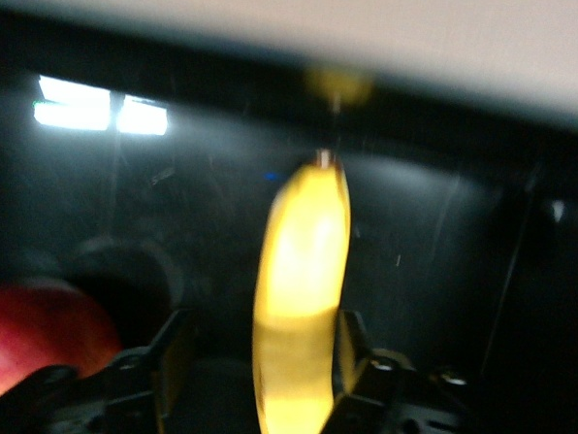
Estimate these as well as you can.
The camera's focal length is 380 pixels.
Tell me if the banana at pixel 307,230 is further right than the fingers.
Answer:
Yes
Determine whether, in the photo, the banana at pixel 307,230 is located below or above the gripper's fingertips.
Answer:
Above
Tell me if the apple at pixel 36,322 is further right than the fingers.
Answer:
No
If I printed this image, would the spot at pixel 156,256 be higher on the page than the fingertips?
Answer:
Yes
